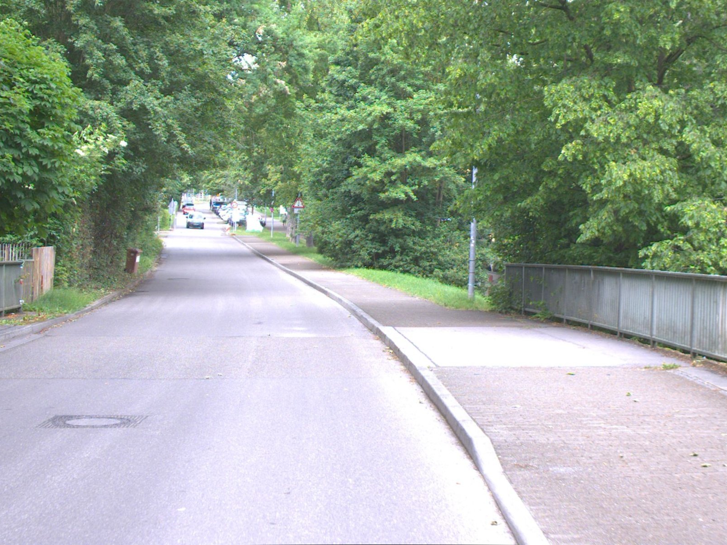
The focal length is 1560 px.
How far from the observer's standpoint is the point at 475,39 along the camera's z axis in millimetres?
25356

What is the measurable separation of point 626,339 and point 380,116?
130ft

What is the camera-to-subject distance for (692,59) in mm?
26784

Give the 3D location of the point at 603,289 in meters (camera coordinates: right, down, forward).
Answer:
(3.69, 0.25, 23.90)

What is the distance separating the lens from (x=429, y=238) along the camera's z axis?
61.4 m

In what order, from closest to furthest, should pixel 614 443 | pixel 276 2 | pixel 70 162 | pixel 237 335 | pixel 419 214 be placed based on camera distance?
pixel 614 443 → pixel 237 335 → pixel 70 162 → pixel 419 214 → pixel 276 2

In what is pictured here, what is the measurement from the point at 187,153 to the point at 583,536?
37.2 metres

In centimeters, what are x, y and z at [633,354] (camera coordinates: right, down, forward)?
(320, 97, 1848)

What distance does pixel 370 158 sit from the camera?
206ft

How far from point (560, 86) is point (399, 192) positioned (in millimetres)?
33771

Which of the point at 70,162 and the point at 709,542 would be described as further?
the point at 70,162

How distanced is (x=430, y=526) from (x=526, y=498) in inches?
34.4

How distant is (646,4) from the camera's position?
74.8 feet

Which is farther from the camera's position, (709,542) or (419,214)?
(419,214)

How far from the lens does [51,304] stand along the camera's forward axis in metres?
30.6

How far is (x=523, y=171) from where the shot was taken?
25480 millimetres

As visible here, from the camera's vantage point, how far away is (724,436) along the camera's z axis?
37.1ft

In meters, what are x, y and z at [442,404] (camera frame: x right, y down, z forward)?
(0.73, 1.20, 14.29)

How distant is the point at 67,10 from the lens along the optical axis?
43929mm

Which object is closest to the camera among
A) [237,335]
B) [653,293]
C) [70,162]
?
[653,293]

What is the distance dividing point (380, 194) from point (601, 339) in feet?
129

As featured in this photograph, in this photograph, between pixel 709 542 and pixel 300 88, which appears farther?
pixel 300 88

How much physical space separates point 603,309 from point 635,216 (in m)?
1.90
